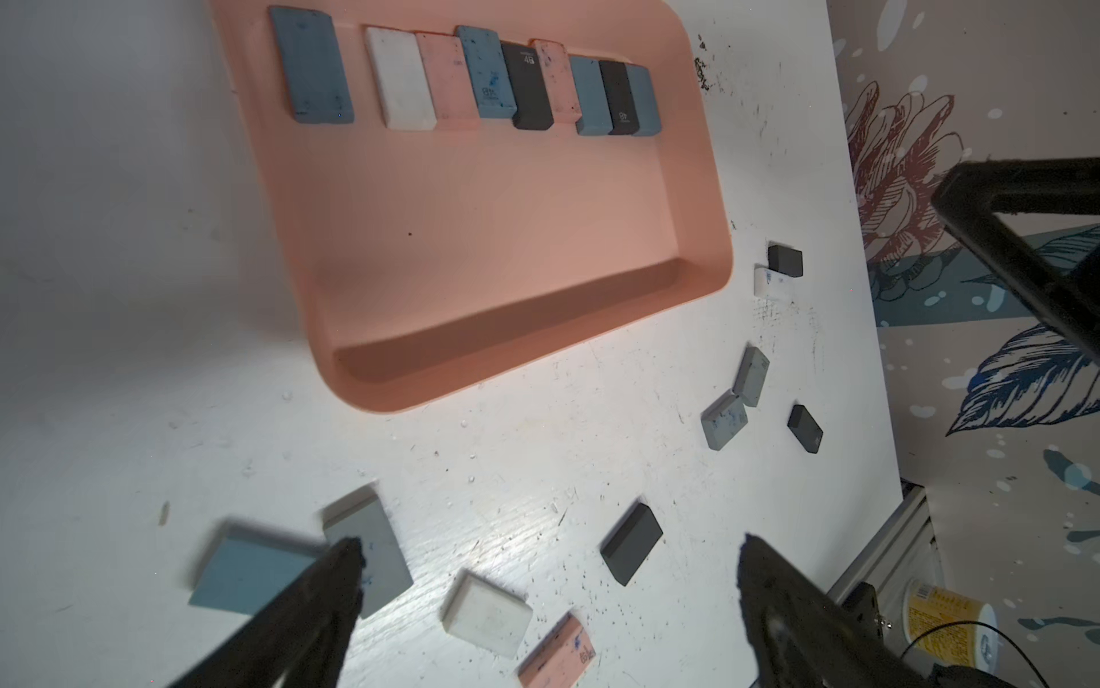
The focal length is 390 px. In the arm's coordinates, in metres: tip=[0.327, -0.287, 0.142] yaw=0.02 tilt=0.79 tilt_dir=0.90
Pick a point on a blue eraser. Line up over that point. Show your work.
Blue eraser: pixel (593, 125)
Where the gripper would land: (417, 465)
Error right in the image ≈ 0.104 m
Error up in the image ≈ 0.199 m
Image right, in the arm's axes = (cos(yaw), sin(yaw)) = (cos(0.02), sin(0.02)) = (1.000, 0.020)
Image up, in the arm's axes = (-sin(yaw), cos(yaw)) = (-0.020, 1.000)
Move = error right * image right + error up * image up = 0.104 * (1.000, 0.020) + 0.199 * (-0.020, 1.000) = (0.100, 0.201) m
Goal = tip + move = (0.327, -0.287) + (0.100, 0.201) = (0.427, -0.086) m
Length of the move = sqrt(0.100^2 + 0.201^2) = 0.225 m
Lined up to begin with (within 0.02 m)? 0.225 >= 0.02, so no
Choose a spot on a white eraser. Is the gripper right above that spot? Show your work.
White eraser: pixel (395, 51)
Where the gripper would land: (417, 465)
Error right in the image ≈ -0.021 m
Error up in the image ≈ 0.196 m
Image right, in the arm's axes = (cos(yaw), sin(yaw)) = (cos(0.02), sin(0.02)) = (1.000, 0.020)
Image up, in the arm's axes = (-sin(yaw), cos(yaw)) = (-0.020, 1.000)
Move = error right * image right + error up * image up = -0.021 * (1.000, 0.020) + 0.196 * (-0.020, 1.000) = (-0.025, 0.196) m
Goal = tip + move = (0.327, -0.287) + (-0.025, 0.196) = (0.302, -0.091) m
Length of the move = sqrt((-0.025)^2 + 0.196^2) = 0.198 m
Lined up (within 0.02 m)? 0.198 >= 0.02, so no
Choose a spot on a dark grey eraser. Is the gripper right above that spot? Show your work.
Dark grey eraser: pixel (628, 548)
Where the gripper would land: (417, 465)
Error right in the image ≈ 0.135 m
Error up in the image ≈ -0.064 m
Image right, in the arm's axes = (cos(yaw), sin(yaw)) = (cos(0.02), sin(0.02)) = (1.000, 0.020)
Image up, in the arm's axes = (-sin(yaw), cos(yaw)) = (-0.020, 1.000)
Move = error right * image right + error up * image up = 0.135 * (1.000, 0.020) + (-0.064) * (-0.020, 1.000) = (0.136, -0.061) m
Goal = tip + move = (0.327, -0.287) + (0.136, -0.061) = (0.463, -0.348) m
Length of the move = sqrt(0.136^2 + (-0.061)^2) = 0.149 m
Lined up (within 0.02 m)? 0.149 >= 0.02, so no
